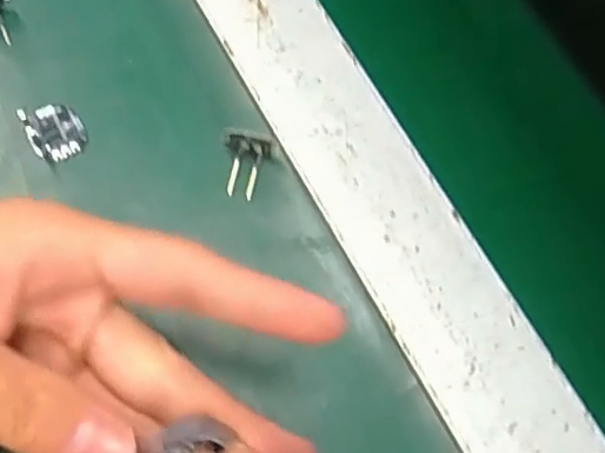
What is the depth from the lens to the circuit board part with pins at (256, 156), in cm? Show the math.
Edges: (249, 130), (249, 201)
Physical size across the line of sight ~ 2.9 cm
Size in pixels = 201 - 130 = 71 px
Focal length ~ 710 px
Depth = focal length * physical size / size in pixels = 710 * 2.9 / 71 = 29.0 cm
